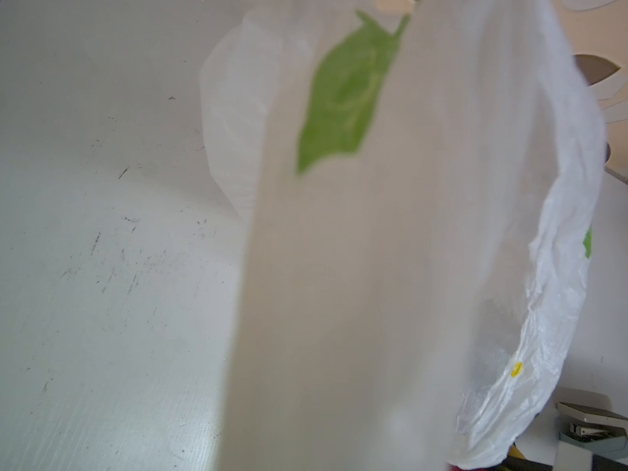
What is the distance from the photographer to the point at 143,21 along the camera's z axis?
311mm

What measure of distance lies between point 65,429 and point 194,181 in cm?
22.6

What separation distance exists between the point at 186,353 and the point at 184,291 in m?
0.06

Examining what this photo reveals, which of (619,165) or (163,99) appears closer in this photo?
(163,99)

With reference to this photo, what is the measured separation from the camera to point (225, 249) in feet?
0.96

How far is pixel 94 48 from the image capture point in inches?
11.49

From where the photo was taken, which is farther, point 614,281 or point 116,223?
point 614,281

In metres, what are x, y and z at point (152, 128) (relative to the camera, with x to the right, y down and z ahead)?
(-0.169, -0.106, 0.293)

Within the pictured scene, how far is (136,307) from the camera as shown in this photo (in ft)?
0.86

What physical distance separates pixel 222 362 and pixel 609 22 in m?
0.66

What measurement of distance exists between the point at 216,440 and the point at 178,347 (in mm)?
91

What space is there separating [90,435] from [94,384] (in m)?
0.04

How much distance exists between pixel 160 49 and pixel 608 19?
600 millimetres

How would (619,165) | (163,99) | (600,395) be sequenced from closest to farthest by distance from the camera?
(163,99) → (600,395) → (619,165)

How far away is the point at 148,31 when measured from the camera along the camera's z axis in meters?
0.31

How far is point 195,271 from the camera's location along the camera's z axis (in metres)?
0.28

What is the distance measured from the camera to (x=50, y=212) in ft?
0.84

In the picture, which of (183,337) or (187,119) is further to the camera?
(187,119)

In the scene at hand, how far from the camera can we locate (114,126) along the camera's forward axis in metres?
0.28

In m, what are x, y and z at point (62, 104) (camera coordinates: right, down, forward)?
(-0.241, -0.118, 0.275)

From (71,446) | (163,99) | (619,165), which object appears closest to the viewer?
(71,446)

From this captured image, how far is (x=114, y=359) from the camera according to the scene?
25.1 centimetres

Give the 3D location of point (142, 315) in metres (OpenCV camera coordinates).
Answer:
(-0.160, 0.070, 0.262)
